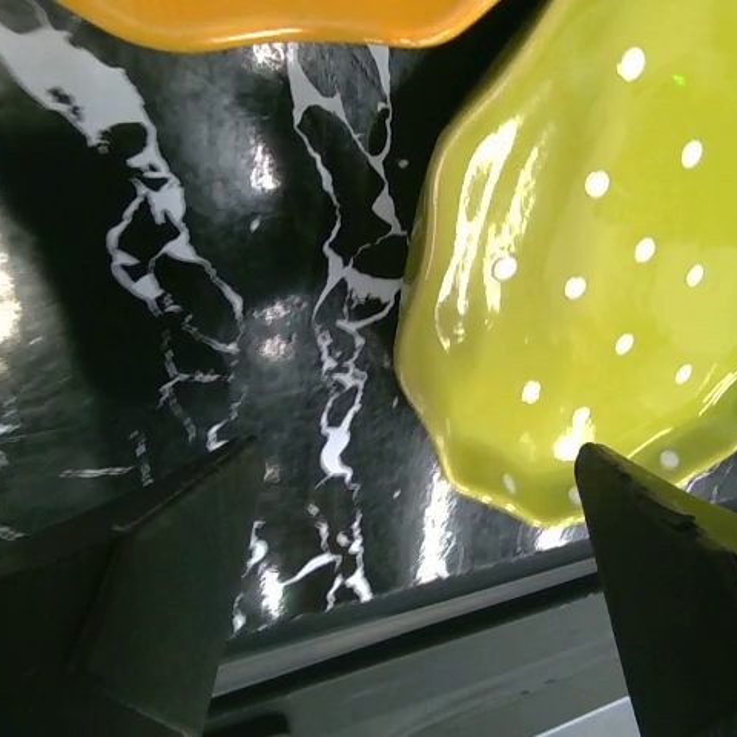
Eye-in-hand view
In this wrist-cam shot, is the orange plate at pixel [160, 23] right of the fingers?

no

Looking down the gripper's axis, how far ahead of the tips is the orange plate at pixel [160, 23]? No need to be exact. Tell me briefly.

About 0.02 metres, forward only.

